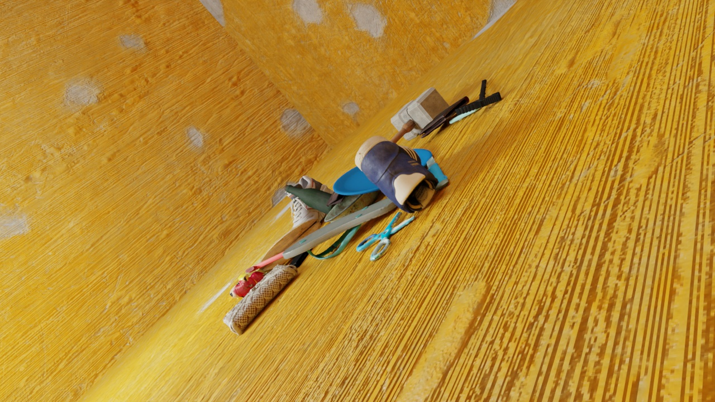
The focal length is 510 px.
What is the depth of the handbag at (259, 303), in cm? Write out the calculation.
Opposite edges: (291, 264), (230, 330)
Actual size parallel to the image plane: about 19.7 cm
Apparent size = sqrt((291 - 230)^2 + (330 - 264)^2) = 90 px
Distance = focal length * actual size / apparent size = 510 * 19.7 / 90 = 111.6 cm
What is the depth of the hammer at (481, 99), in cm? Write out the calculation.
Opposite edges: (486, 81), (456, 114)
Actual size parallel to the image plane: about 10.5 cm
Apparent size = sqrt((486 - 456)^2 + (114 - 81)^2) = 45 px
Distance = focal length * actual size / apparent size = 510 * 10.5 / 45 = 119.0 cm
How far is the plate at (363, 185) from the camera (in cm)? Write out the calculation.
Opposite edges: (332, 189), (433, 158)
Actual size parallel to the image plane: about 22.7 cm
Apparent size = sqrt((433 - 332)^2 + (189 - 158)^2) = 106 px
Distance = focal length * actual size / apparent size = 510 * 22.7 / 106 = 109.2 cm
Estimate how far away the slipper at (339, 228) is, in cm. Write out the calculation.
Opposite edges: (282, 253), (392, 202)
Actual size parallel to the image plane: about 24.1 cm
Apparent size = sqrt((392 - 282)^2 + (253 - 202)^2) = 121 px
Distance = focal length * actual size / apparent size = 510 * 24.1 / 121 = 101.6 cm
